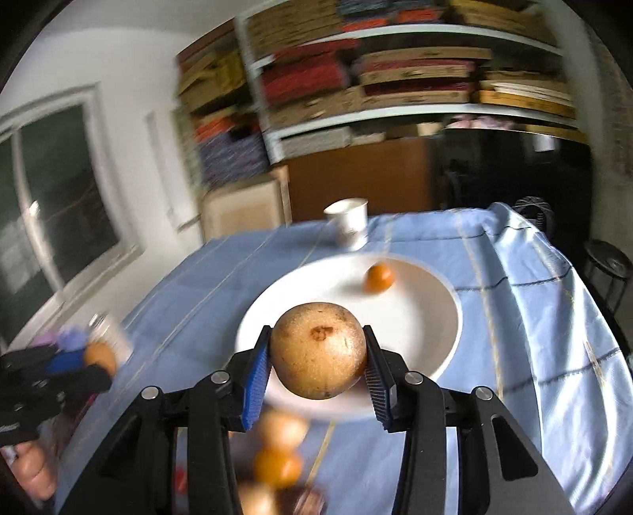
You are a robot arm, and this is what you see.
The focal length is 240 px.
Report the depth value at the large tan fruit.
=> Around 9.6 centimeters
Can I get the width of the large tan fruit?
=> Around 4.2 centimeters
